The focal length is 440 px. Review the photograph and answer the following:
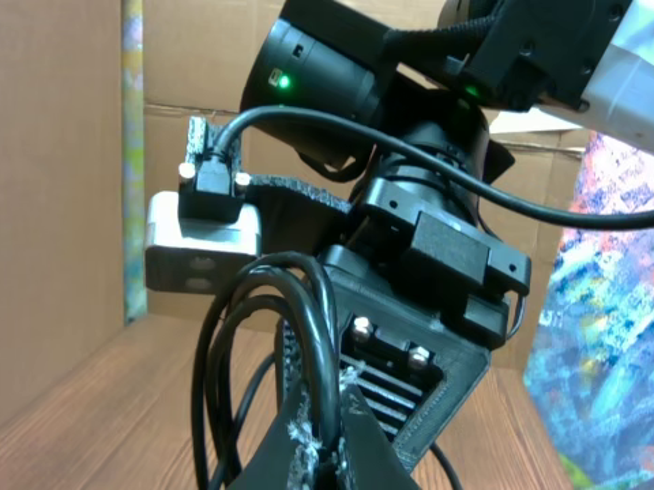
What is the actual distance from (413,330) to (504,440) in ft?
2.155

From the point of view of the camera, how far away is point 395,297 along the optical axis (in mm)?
147

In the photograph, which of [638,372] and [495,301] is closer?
[495,301]

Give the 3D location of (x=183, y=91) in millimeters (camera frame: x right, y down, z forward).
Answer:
(-267, -285, 827)

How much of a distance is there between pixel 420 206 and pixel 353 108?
76 millimetres

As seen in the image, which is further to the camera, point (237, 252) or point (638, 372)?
point (638, 372)

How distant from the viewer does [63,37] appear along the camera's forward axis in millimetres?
629

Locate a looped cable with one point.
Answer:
(226,355)

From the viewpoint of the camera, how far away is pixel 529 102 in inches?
7.35

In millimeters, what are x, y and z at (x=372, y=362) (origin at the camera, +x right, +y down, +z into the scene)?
(16, 40, 150)

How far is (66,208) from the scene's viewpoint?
68.7 cm

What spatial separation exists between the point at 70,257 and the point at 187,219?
670 mm

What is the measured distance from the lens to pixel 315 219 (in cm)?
17.0

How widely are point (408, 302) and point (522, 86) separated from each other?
0.357 ft

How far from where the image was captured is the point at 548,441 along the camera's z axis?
0.689m

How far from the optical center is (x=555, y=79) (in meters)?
0.186

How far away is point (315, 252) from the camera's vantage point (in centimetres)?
17.8
